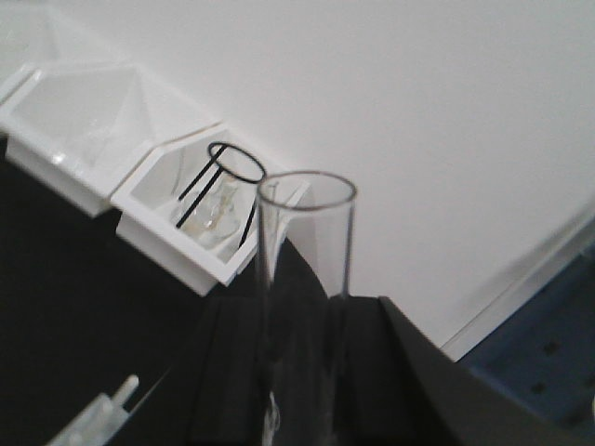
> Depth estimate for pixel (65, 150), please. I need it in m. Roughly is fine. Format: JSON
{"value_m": 0.51}
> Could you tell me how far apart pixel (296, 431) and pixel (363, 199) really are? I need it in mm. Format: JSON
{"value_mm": 592}
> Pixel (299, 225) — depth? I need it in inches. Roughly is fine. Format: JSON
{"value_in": 4}
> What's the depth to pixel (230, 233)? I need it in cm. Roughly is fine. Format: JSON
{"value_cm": 60}
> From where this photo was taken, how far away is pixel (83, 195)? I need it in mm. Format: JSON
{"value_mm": 530}
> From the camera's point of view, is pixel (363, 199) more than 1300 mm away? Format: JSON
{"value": false}
